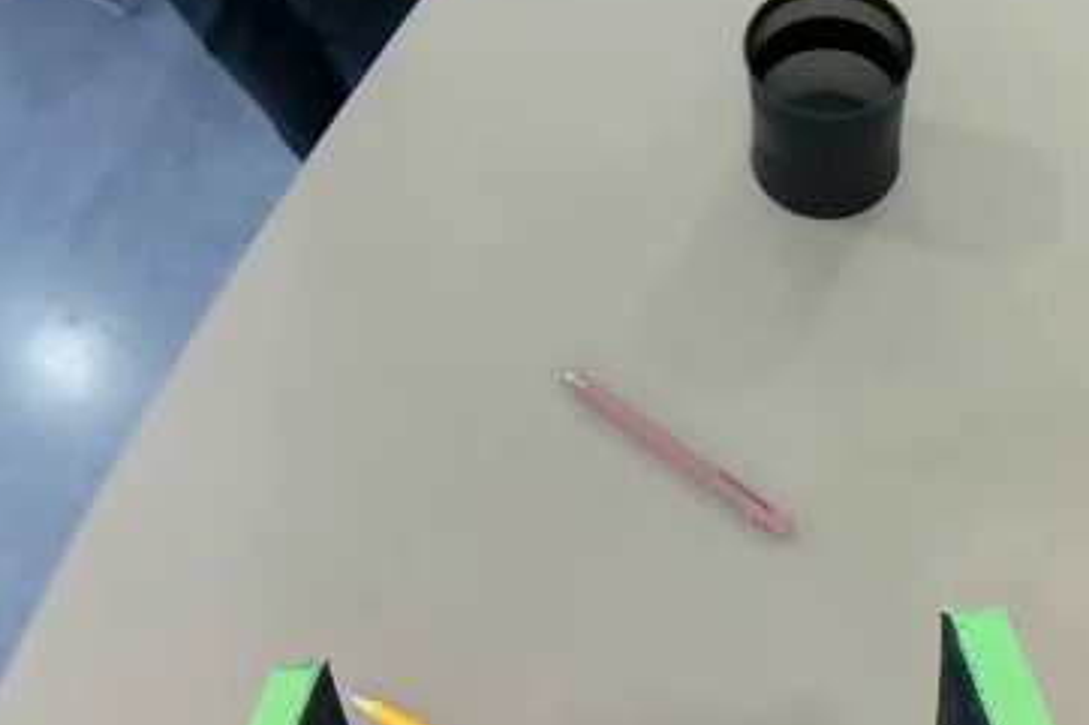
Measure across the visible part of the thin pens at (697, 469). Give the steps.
Actual size ≈ 14.3 cm
Edges: (564, 376), (793, 537)
Apparent size = √((793 - 564)² + (537 - 376)²) = 280 px
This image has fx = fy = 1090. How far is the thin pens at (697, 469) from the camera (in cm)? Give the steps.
Depth = focal length · actual size / apparent size = 1090 · 14.3 / 280 = 55.7 cm
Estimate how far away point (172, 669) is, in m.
0.541
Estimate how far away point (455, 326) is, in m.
0.589
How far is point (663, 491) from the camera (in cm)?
53.9
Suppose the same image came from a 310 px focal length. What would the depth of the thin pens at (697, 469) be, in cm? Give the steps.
Depth = focal length · actual size / apparent size = 310 · 14.3 / 280 = 15.8 cm
